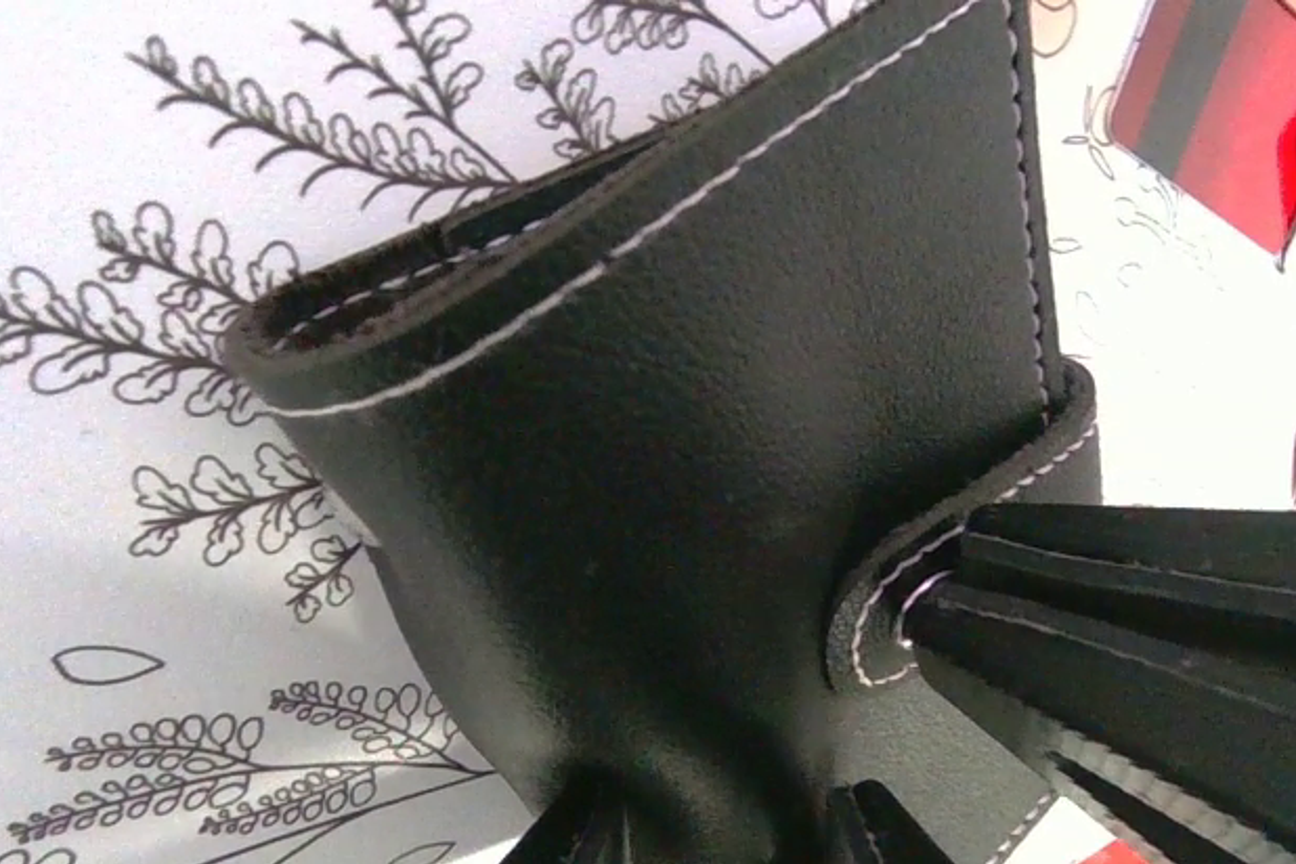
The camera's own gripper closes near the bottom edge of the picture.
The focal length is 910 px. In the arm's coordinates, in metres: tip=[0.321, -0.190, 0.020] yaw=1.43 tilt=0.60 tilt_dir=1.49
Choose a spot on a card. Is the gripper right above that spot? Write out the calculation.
Card: at (1236, 74)
Where the gripper would land: (730, 829)
Offset right in the picture: about 0.092 m
Offset up in the picture: about 0.074 m
Picture right, in the arm's axes = (cos(yaw), sin(yaw)) = (cos(1.43), sin(1.43)) = (0.140, 0.990)
Picture up, in the arm's axes = (-sin(yaw), cos(yaw)) = (-0.990, 0.140)
Move = offset right * picture right + offset up * picture up = 0.092 * (0.140, 0.990) + 0.074 * (-0.990, 0.140) = (-0.060, 0.101) m
Goal = tip + move = (0.321, -0.190) + (-0.060, 0.101) = (0.261, -0.089) m
Distance to move = sqrt((-0.060)^2 + 0.101^2) = 0.117 m
Lined up (within 0.02 m)? 0.117 >= 0.02, so no
